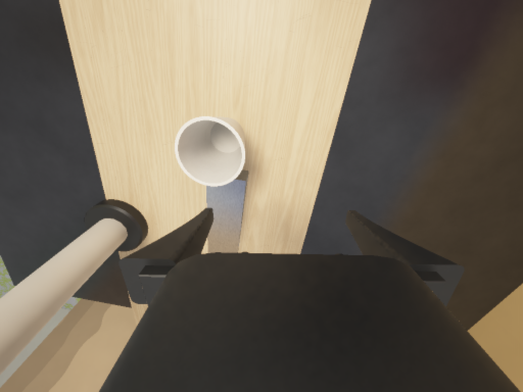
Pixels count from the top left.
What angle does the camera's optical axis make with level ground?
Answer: 63 degrees
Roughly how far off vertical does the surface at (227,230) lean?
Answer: 79 degrees
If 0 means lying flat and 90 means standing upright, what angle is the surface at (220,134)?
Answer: 0 degrees
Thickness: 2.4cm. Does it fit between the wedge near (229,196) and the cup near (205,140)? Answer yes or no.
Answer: No
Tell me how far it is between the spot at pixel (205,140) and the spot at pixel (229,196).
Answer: 7.6cm
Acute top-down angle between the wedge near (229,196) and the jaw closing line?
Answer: 82 degrees
